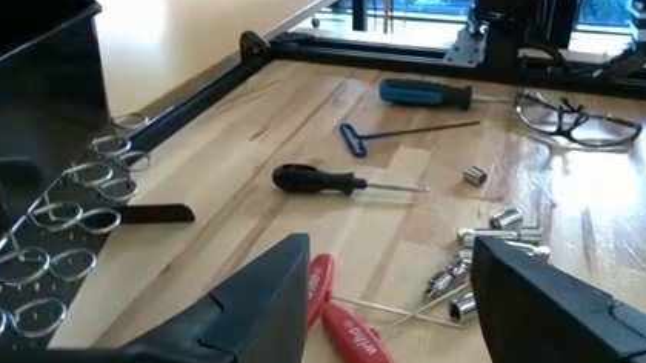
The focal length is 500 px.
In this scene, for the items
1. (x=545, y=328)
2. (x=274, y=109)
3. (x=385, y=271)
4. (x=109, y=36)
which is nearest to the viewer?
(x=545, y=328)

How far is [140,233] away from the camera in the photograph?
0.464 m

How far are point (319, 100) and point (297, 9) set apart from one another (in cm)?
54.5

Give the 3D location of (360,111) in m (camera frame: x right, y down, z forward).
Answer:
(0.051, -0.093, 0.663)

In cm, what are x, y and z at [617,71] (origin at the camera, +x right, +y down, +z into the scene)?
(40.0, -14.9, 65.7)

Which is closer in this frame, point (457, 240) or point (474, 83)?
point (457, 240)

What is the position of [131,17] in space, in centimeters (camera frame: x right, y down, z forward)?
(-44.4, -38.0, 115.9)

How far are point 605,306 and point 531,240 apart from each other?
0.369 m

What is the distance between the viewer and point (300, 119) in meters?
0.653

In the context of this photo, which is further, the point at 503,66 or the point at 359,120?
the point at 503,66

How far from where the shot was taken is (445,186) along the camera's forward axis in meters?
0.504

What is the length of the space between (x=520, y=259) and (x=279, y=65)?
0.770 meters

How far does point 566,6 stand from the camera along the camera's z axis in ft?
3.384

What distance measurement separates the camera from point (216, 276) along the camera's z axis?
1.348 ft

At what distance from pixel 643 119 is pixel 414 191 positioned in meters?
0.340

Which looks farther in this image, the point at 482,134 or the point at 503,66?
the point at 503,66

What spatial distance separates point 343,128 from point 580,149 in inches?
10.85

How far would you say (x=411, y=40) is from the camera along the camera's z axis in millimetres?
855

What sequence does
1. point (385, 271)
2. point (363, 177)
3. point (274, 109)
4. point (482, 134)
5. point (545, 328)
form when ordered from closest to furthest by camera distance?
point (545, 328)
point (385, 271)
point (363, 177)
point (482, 134)
point (274, 109)

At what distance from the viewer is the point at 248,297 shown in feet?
0.251

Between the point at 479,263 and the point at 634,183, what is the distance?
481 millimetres

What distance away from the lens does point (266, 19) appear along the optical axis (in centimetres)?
109.9

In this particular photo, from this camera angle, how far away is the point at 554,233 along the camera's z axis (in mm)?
435
